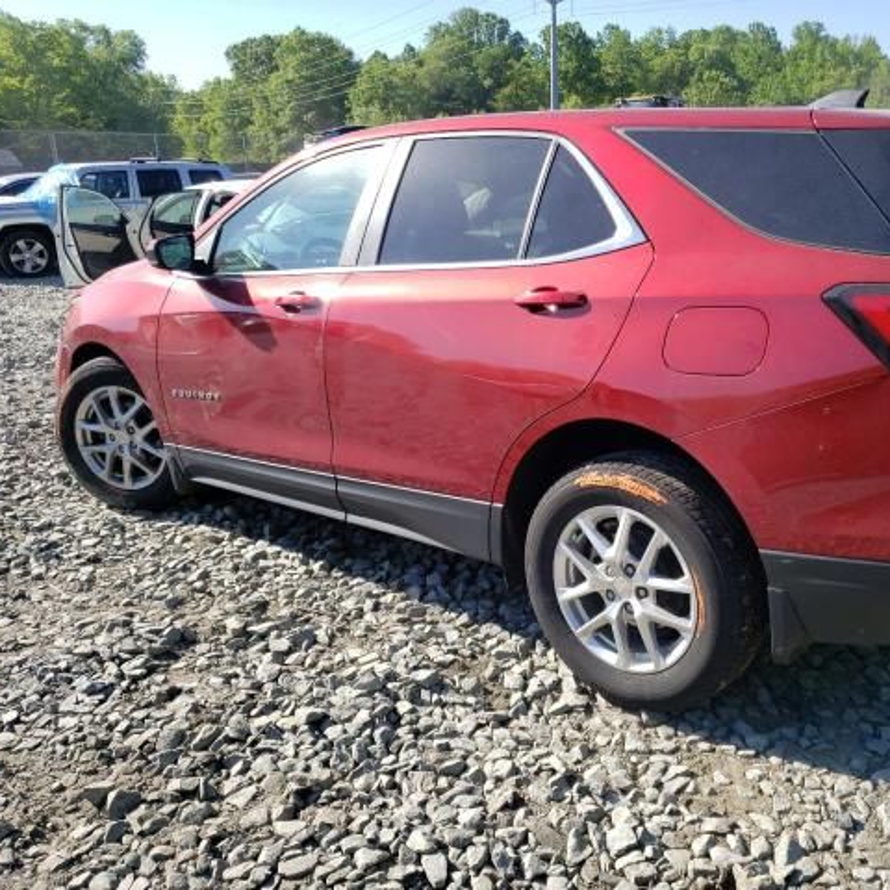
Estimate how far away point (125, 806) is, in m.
2.518
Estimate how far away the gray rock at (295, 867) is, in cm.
230.5
